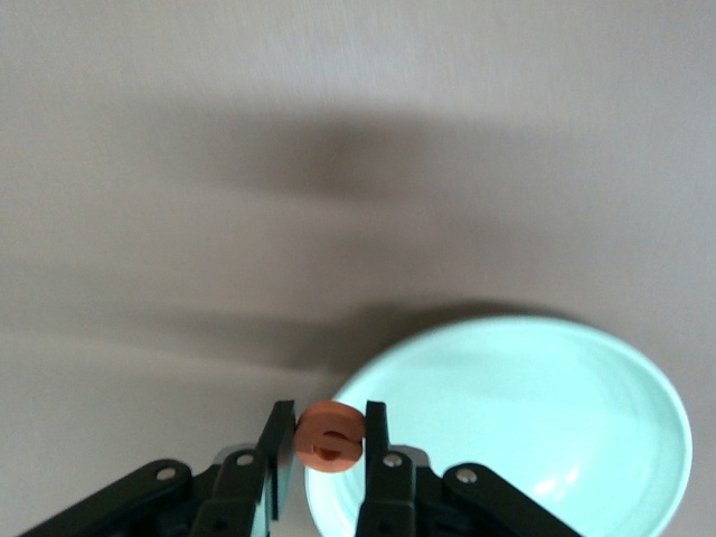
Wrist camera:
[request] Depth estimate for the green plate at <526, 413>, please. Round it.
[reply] Approximately 0.24m.
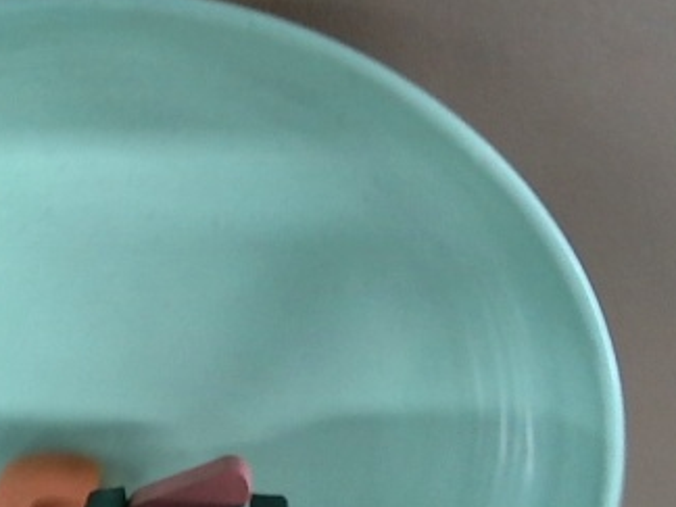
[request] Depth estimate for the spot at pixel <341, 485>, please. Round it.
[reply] Approximately 0.18m.
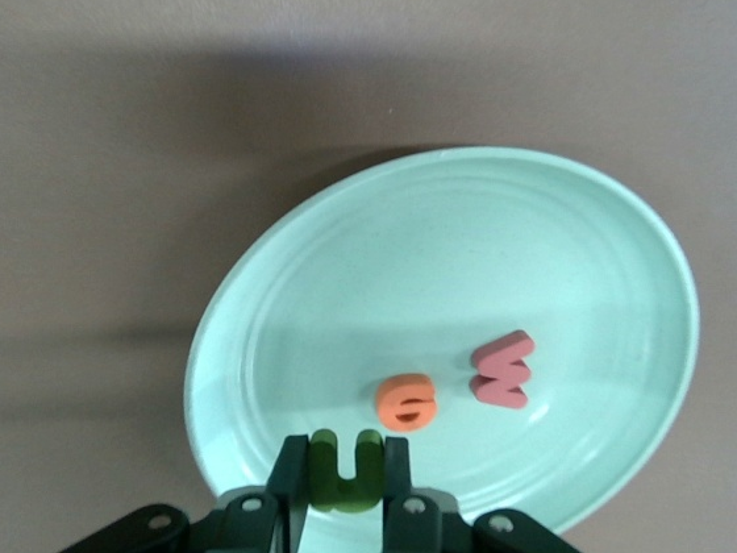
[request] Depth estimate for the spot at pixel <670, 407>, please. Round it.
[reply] Approximately 0.21m.
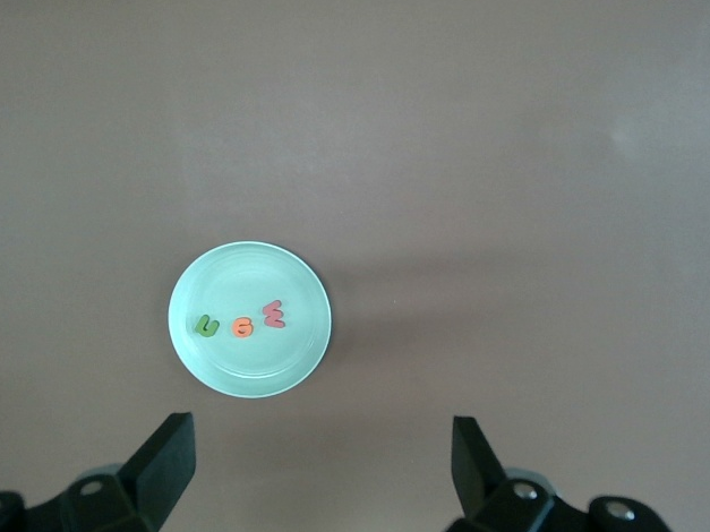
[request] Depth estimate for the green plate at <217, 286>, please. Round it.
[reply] Approximately 0.55m.
